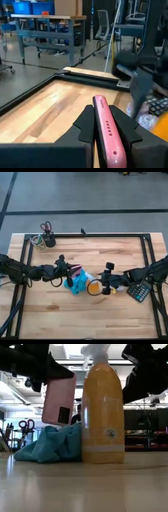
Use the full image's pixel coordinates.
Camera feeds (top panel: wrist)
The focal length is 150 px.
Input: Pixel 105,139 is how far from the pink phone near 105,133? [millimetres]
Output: 4 mm
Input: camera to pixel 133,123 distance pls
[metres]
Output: 0.076 m
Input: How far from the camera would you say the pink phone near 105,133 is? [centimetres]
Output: 7.2 cm
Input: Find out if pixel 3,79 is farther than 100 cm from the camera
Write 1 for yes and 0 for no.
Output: 1
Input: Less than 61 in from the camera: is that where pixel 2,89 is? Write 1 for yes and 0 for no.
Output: 0
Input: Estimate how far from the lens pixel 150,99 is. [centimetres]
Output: 52.7 cm
